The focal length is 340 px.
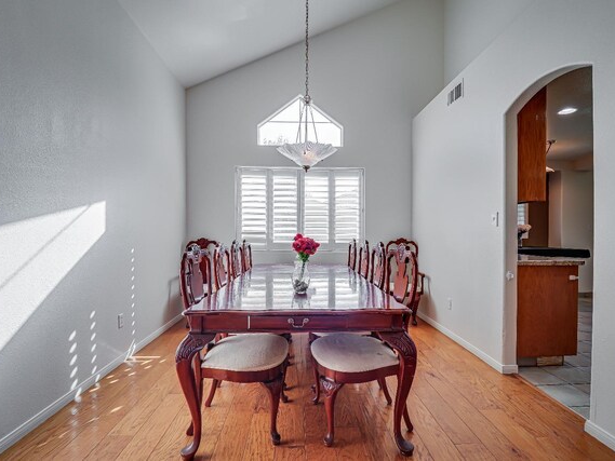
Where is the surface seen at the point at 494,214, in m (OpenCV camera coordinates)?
(1.60, -0.14, 2.88)

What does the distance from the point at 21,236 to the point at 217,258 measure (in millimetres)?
1181

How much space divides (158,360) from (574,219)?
6.96m

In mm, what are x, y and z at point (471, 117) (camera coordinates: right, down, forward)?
(1599, -1103, 3271)

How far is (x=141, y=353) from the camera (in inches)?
130

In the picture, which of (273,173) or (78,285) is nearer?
(78,285)

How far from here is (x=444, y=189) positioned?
12.7ft

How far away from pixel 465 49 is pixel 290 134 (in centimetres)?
258

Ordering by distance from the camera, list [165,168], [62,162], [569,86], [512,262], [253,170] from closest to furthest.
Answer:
1. [62,162]
2. [512,262]
3. [569,86]
4. [165,168]
5. [253,170]

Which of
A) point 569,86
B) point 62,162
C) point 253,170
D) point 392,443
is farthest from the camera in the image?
point 253,170

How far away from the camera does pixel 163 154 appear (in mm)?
4065

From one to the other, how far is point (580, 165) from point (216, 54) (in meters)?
6.36

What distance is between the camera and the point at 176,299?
4.44m

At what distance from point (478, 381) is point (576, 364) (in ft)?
3.53

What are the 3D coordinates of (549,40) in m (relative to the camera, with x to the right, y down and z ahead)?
(1.65, -1.29, 2.27)

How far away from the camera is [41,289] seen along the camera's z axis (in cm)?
210

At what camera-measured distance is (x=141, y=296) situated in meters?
3.44

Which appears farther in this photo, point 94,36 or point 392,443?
point 94,36

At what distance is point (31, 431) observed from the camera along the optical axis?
2.02m

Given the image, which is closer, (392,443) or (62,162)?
(392,443)

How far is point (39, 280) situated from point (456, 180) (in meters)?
3.62

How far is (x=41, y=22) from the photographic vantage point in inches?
84.0

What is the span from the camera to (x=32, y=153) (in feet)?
6.70
